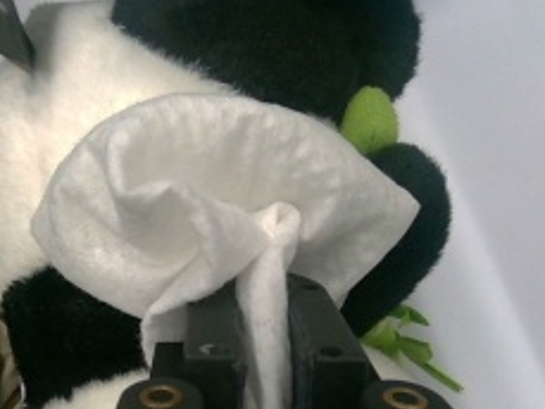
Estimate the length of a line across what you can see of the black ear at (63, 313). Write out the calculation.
Actual size ≈ 2.7 cm
Edge pixels: (47, 270), (88, 381)
Size in pixels = √((88 - 47)² + (381 - 270)²) = 118 px
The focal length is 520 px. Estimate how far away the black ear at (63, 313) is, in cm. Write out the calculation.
Depth = focal length × actual size / size in pixels = 520 × 2.7 / 118 = 11.9 cm
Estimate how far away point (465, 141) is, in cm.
26.3
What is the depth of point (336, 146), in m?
0.096
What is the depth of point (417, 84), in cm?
28.0
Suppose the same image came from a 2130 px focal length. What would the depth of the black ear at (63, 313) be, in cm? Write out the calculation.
Depth = focal length × actual size / size in pixels = 2130 × 2.7 / 118 = 48.7 cm
